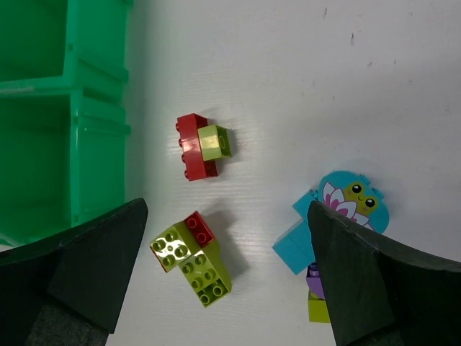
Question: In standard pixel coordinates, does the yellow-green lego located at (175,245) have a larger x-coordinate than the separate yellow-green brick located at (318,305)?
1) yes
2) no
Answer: 2)

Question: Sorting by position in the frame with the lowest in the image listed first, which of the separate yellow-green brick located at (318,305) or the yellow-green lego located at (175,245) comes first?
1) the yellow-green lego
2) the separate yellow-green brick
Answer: 2)

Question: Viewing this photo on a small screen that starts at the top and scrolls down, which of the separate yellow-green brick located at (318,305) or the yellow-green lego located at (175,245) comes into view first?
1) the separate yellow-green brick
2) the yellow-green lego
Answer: 2)

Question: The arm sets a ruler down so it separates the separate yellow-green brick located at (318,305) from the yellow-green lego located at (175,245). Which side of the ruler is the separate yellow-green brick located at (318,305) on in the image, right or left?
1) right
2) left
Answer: 1)

